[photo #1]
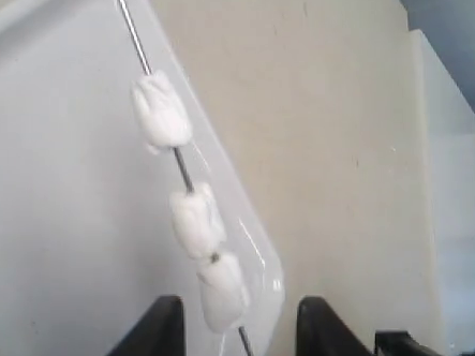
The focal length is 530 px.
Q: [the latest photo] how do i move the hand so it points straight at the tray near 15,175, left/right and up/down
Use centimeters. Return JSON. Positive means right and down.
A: {"right_cm": -9.3, "down_cm": -0.2}
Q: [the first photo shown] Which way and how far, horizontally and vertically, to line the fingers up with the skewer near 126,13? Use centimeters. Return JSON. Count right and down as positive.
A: {"right_cm": -6.0, "down_cm": -6.2}
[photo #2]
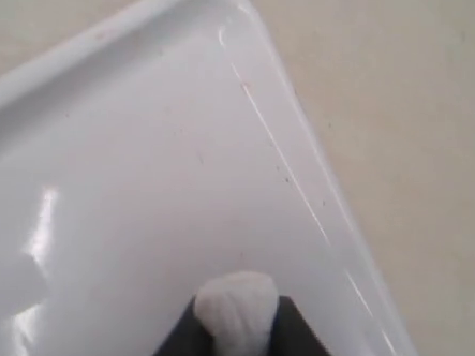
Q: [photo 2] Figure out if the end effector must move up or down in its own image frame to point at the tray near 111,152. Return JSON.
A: {"value": "up"}
